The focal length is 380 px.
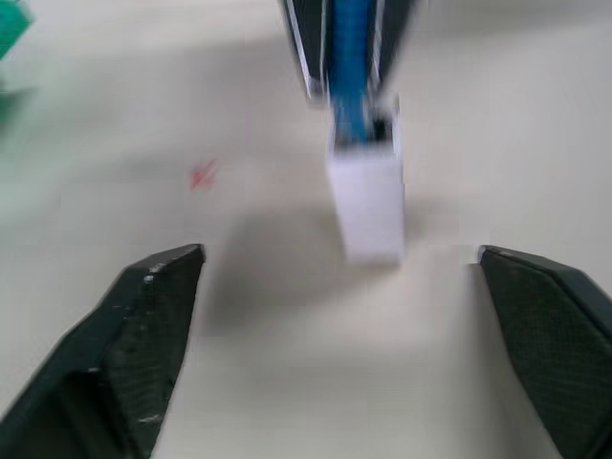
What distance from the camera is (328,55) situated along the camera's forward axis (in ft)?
0.23

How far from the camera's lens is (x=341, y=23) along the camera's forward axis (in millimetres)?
68

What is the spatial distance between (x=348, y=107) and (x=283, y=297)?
0.165 feet

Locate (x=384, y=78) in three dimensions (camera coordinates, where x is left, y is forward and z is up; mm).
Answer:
(-16, 74, 30)

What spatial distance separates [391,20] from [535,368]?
2.92 inches

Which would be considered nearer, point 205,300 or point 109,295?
point 109,295

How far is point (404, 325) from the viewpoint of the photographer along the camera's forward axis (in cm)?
9.4

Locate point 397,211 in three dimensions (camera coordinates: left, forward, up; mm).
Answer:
(-21, 86, 4)

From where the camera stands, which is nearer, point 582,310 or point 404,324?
point 582,310

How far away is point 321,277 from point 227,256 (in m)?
0.03

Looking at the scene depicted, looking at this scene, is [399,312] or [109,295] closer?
[109,295]

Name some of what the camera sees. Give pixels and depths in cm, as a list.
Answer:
- white coupler (365,197): 8.2 cm

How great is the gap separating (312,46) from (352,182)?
0.03 metres

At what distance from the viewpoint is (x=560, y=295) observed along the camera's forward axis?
6.6cm

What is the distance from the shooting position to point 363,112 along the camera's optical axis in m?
0.08

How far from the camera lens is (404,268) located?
10.1 centimetres

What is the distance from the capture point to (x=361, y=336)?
9.3 cm

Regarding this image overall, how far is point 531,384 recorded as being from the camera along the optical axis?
0.251 feet
